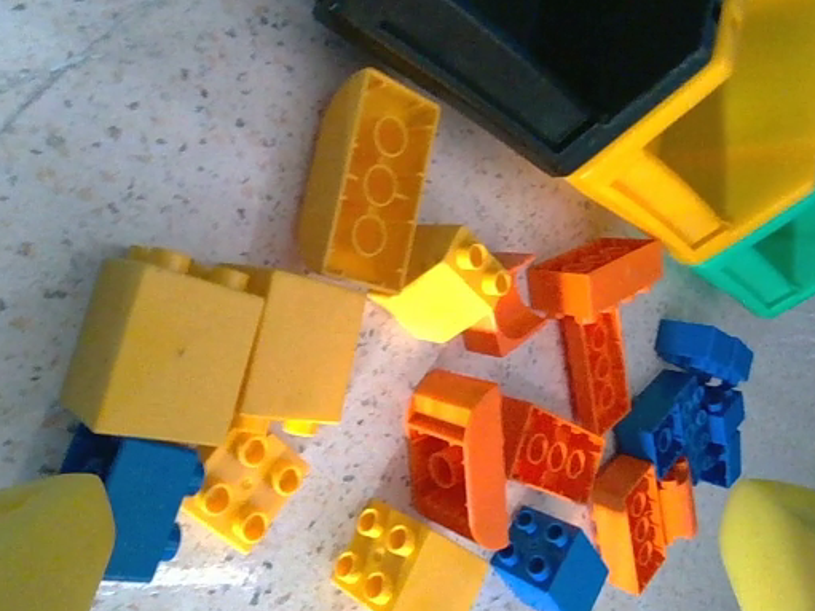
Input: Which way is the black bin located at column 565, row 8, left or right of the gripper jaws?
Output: right
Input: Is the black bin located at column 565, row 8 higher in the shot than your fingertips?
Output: yes
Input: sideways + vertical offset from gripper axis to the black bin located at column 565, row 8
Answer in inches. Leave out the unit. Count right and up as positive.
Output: 2.4, 2.2
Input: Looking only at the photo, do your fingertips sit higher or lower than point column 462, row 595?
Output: higher
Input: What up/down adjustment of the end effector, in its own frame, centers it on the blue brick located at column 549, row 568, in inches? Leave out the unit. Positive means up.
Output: -5.9
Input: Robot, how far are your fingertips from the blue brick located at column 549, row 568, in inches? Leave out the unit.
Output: 7.6
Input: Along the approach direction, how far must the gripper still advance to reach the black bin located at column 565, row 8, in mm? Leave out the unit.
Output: 210
